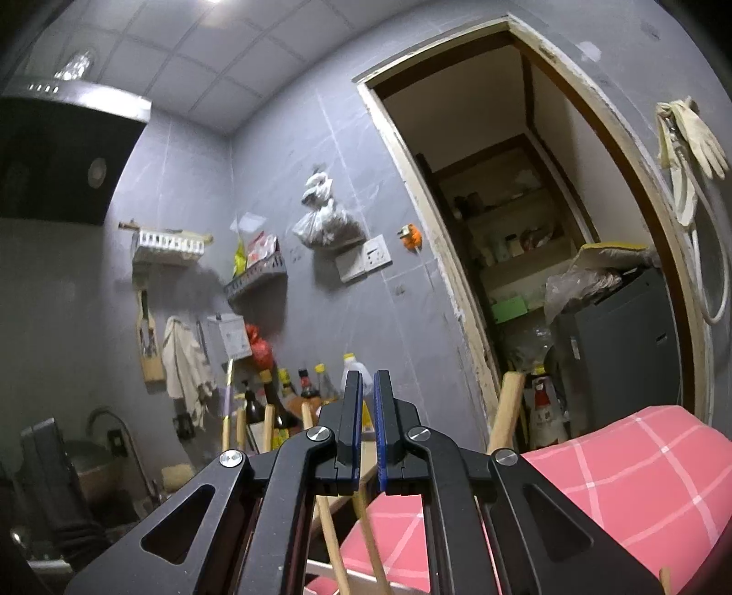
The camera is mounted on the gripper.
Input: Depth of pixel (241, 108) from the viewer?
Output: Roughly 1100 mm from the viewpoint.
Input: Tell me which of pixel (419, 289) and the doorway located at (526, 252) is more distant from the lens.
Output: It's the doorway located at (526, 252).
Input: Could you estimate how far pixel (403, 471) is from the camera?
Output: About 68 mm from the camera.
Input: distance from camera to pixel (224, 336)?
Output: Somewhere near 844 mm.
